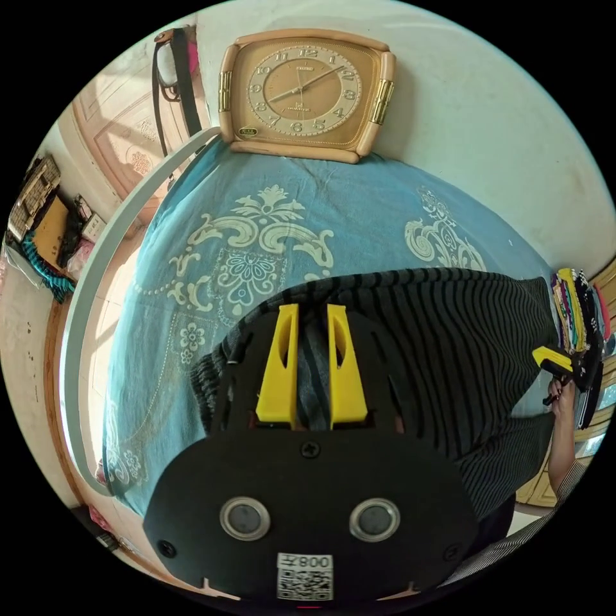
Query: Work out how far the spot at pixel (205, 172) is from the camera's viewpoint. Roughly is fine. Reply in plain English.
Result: 466 millimeters or so.
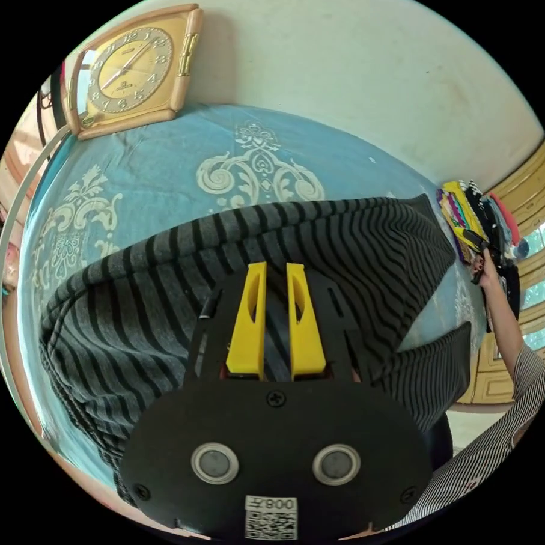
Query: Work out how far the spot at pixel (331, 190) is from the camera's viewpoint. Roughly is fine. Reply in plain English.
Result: 510 millimeters or so.
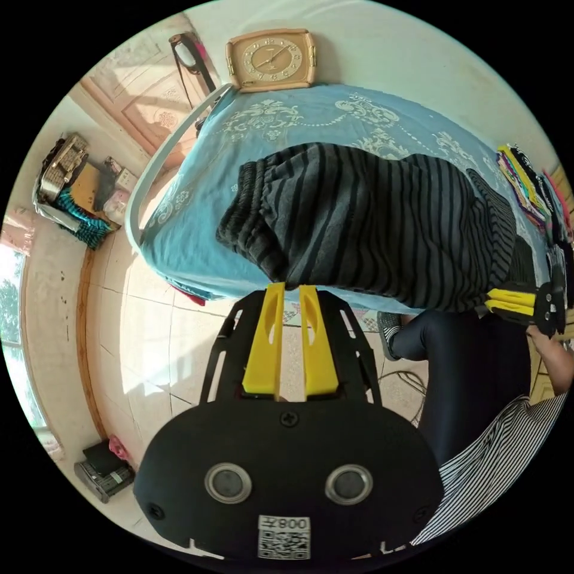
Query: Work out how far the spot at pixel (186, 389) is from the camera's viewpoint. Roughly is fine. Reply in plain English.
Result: 1363 millimeters or so.
